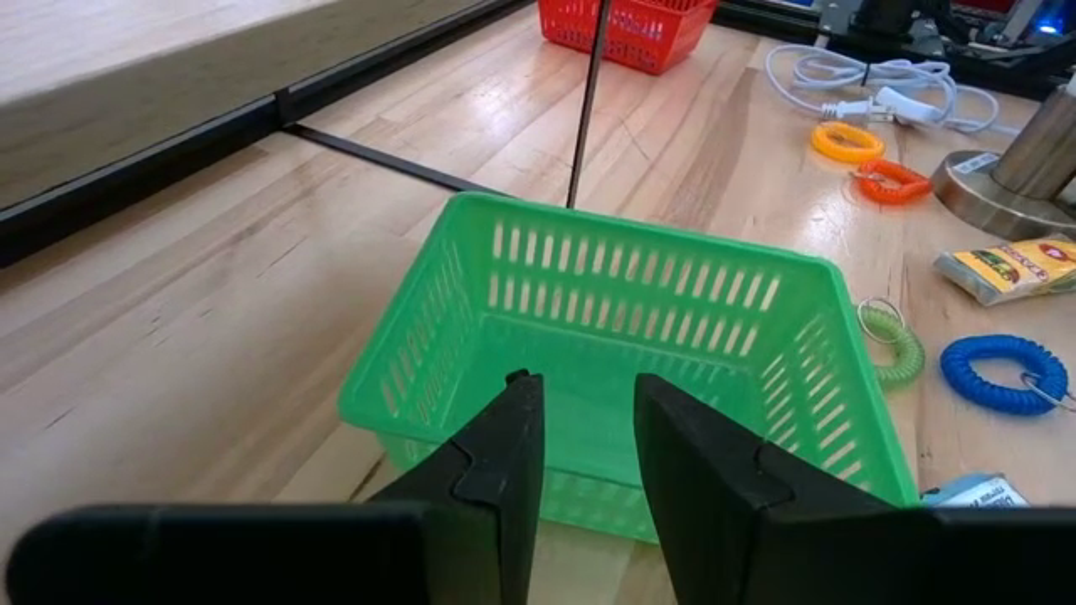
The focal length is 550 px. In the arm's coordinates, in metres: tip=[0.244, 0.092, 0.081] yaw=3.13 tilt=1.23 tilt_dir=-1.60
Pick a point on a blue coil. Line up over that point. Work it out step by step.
Blue coil: at (1017, 402)
Spot straight below the gripper: (555, 601)
Offset right in the image ≈ 0.206 m
Offset up in the image ≈ 0.086 m
Image right, in the arm's axes = (cos(yaw), sin(yaw)) = (cos(3.13), sin(3.13)) = (-1.000, 0.012)
Image up, in the arm's axes = (-sin(yaw), cos(yaw)) = (-0.012, -1.000)
Move = offset right × image right + offset up × image up = 0.206 × (-1.000, 0.012) + 0.086 × (-0.012, -1.000) = (-0.207, -0.084) m
Target = tip + move = (0.244, 0.092) + (-0.207, -0.084) = (0.037, 0.008) m
Length of the move = √((-0.207)² + (-0.084)²) = 0.223 m
Lined up to begin with (within 0.02 m)? 0.223 ≥ 0.02, so no
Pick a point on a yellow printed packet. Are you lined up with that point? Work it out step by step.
Yellow printed packet: at (1011, 271)
Spot straight below the gripper: (555, 601)
Offset right in the image ≈ 0.245 m
Offset up in the image ≈ 0.165 m
Image right, in the arm's axes = (cos(yaw), sin(yaw)) = (cos(3.13), sin(3.13)) = (-1.000, 0.012)
Image up, in the arm's axes = (-sin(yaw), cos(yaw)) = (-0.012, -1.000)
Move = offset right × image right + offset up × image up = 0.245 × (-1.000, 0.012) + 0.165 × (-0.012, -1.000) = (-0.247, -0.162) m
Target = tip + move = (0.244, 0.092) + (-0.247, -0.162) = (-0.003, -0.070) m
Length of the move = √((-0.247)² + (-0.162)²) = 0.295 m
Lined up (within 0.02 m)? 0.295 ≥ 0.02, so no
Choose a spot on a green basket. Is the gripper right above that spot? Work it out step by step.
Green basket: at (574, 294)
Spot straight below the gripper: (555, 601)
Offset right in the image ≈ 0.007 m
Offset up in the image ≈ 0.114 m
Image right, in the arm's axes = (cos(yaw), sin(yaw)) = (cos(3.13), sin(3.13)) = (-1.000, 0.012)
Image up, in the arm's axes = (-sin(yaw), cos(yaw)) = (-0.012, -1.000)
Move = offset right × image right + offset up × image up = 0.007 × (-1.000, 0.012) + 0.114 × (-0.012, -1.000) = (-0.008, -0.114) m
Target = tip + move = (0.244, 0.092) + (-0.008, -0.114) = (0.236, -0.022) m
Length of the move = √((-0.008)² + (-0.114)²) = 0.114 m
Lined up (within 0.02 m)? 0.114 ≥ 0.02, so no
